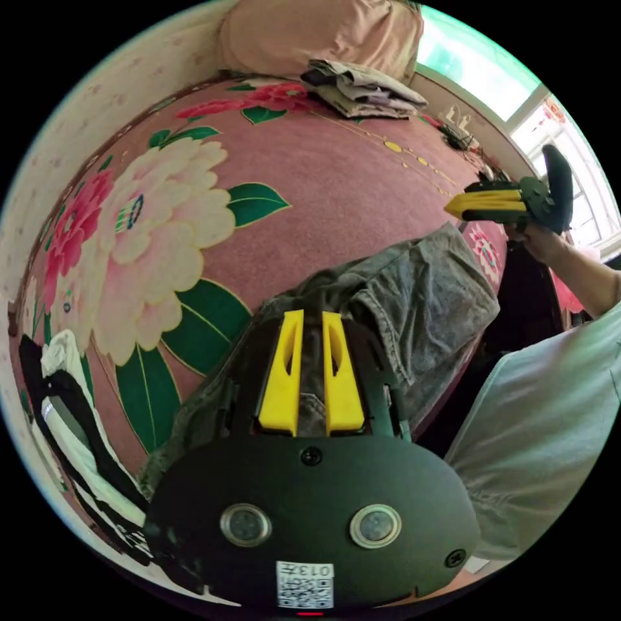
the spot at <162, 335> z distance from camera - 21 centimeters.
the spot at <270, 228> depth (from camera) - 26 centimeters.
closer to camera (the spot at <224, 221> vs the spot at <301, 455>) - The spot at <301, 455>.
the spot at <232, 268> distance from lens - 24 centimeters.
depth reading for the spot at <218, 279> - 24 centimeters.
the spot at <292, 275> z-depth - 25 centimeters.
